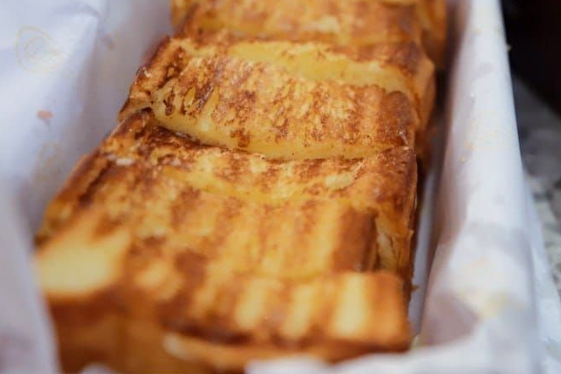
the toasted bread slice at pixel (239,182) major axis length: 10.2 centimetres
3D distance between the toasted bread slice at pixel (239,182) and the grilled bread at pixel (261,155): 1.9 centimetres
